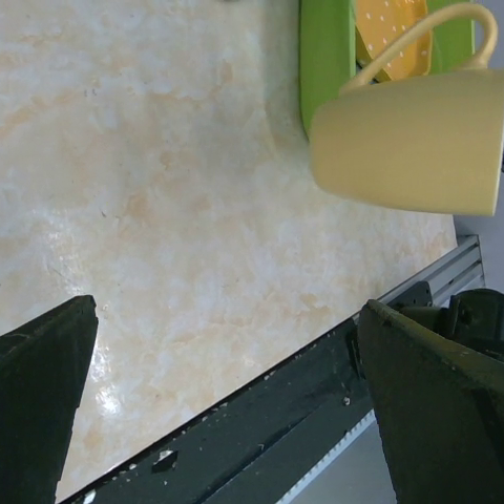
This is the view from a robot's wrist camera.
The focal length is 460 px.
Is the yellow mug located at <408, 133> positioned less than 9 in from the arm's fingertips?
Yes
